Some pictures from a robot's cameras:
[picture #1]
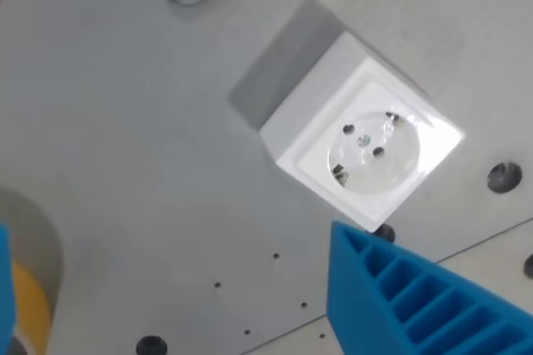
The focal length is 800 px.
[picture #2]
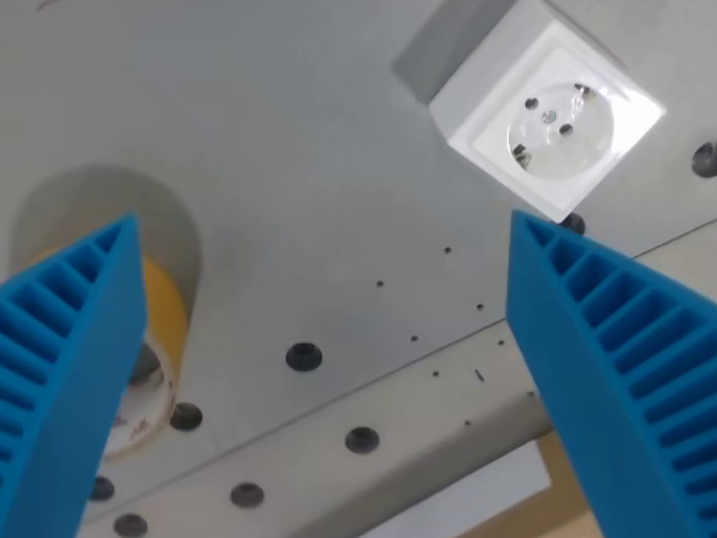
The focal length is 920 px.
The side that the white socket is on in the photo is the right.
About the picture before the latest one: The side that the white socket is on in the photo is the right.
